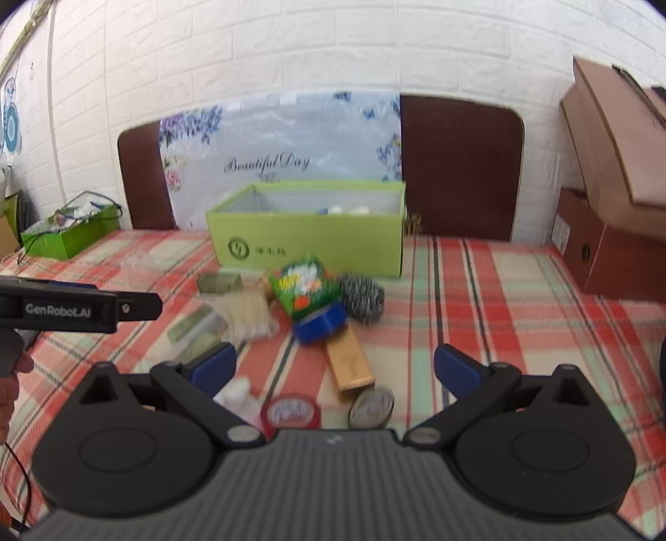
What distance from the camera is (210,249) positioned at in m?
0.52

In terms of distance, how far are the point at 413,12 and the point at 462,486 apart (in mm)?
580

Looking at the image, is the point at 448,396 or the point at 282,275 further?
the point at 282,275

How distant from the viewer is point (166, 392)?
0.07 metres

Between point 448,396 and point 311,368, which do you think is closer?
point 448,396

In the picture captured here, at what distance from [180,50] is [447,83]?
0.53 metres

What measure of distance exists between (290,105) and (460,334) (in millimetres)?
439

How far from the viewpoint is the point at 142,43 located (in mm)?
453

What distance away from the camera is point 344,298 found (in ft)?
1.12

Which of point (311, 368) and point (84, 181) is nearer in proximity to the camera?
point (311, 368)

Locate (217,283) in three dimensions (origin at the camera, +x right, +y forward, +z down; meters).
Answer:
(-0.154, 0.390, 0.016)

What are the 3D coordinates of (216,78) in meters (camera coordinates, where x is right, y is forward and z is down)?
(-0.228, 0.483, -0.374)

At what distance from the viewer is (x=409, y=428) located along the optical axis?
0.732ft

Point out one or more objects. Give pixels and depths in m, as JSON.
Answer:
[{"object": "blue tape roll", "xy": [321, 323], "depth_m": 0.289}, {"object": "silver round tin", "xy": [371, 409], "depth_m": 0.224}, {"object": "plaid tablecloth", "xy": [500, 300], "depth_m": 0.354}]

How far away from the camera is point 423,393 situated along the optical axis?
9.95 inches

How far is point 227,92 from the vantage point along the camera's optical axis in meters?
0.49

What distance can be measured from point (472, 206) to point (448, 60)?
258 millimetres

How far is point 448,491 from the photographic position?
4.0 cm
